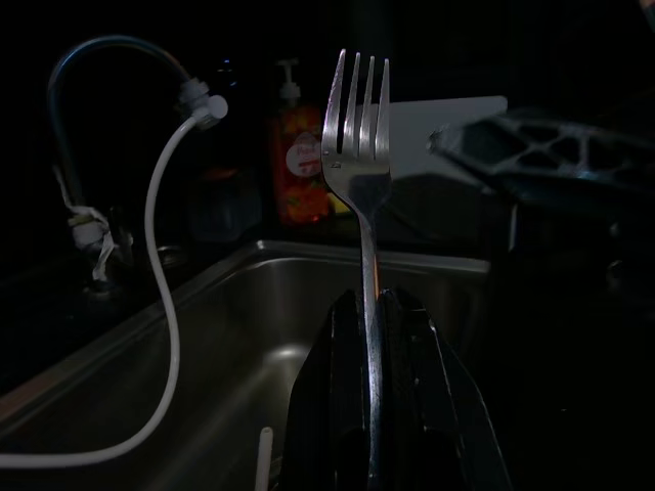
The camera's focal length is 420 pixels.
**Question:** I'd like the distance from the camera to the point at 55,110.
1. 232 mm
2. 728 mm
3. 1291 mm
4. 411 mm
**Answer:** 4.

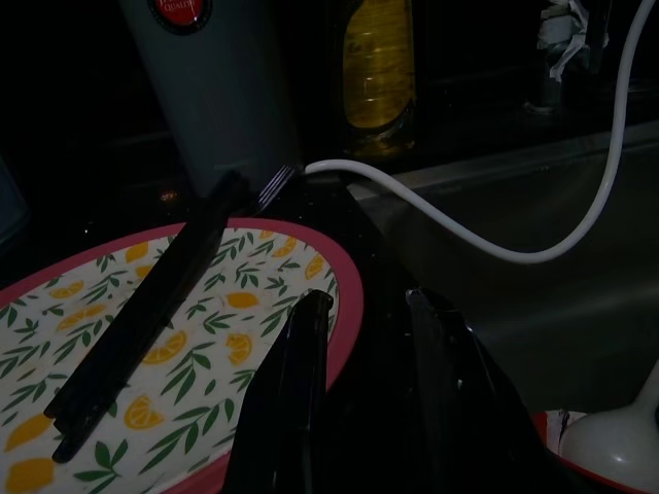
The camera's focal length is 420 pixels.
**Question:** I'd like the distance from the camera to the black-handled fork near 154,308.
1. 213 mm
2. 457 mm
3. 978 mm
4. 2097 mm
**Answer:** 1.

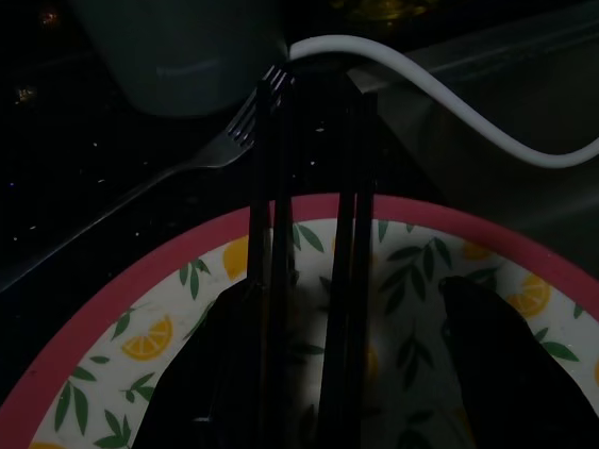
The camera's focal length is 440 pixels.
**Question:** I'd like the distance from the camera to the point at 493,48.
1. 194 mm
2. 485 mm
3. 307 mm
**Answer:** 3.

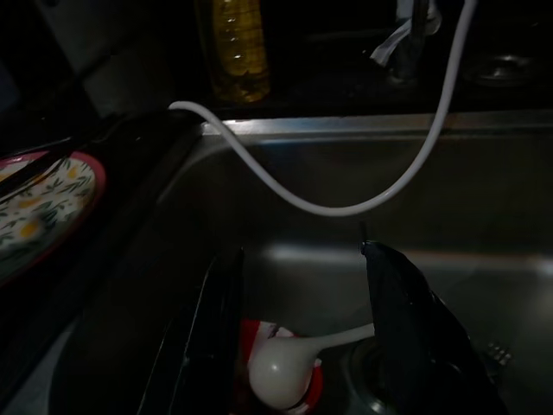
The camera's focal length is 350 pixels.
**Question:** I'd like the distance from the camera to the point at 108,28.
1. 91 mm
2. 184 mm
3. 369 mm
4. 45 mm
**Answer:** 3.

